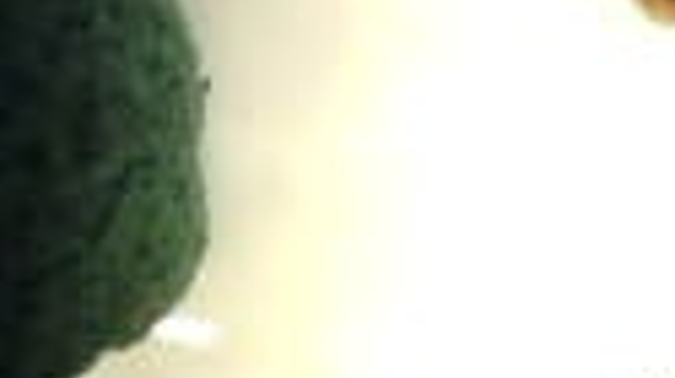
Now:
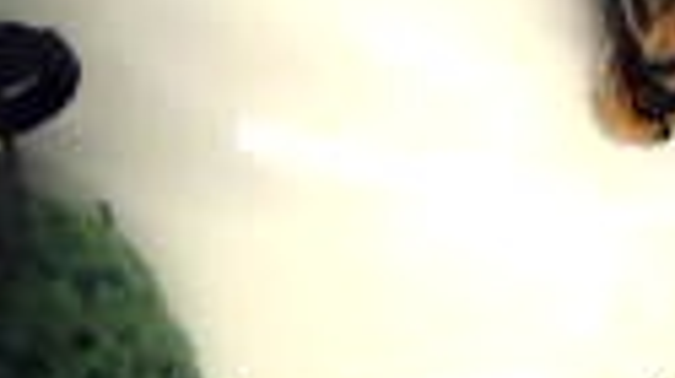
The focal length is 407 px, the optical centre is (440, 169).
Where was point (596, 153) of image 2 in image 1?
[640, 34]
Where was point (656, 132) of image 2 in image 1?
out of view
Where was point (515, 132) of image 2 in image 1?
[547, 12]
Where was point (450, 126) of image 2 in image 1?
[483, 6]
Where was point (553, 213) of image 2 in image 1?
[594, 88]
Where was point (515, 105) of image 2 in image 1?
out of view
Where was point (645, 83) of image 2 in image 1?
out of view
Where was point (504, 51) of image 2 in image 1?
out of view
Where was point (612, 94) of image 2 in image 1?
out of view
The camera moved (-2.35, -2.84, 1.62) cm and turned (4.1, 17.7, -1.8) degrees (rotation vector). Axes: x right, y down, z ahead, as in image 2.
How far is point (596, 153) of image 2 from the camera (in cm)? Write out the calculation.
Same point in image 1: (640, 34)
Lens distortion: too large to triangulate
Depth ~ 12.5 cm
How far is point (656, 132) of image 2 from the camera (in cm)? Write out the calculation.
Same point in image 1: out of view, so can't triangulate
Depth ~ 12.1 cm
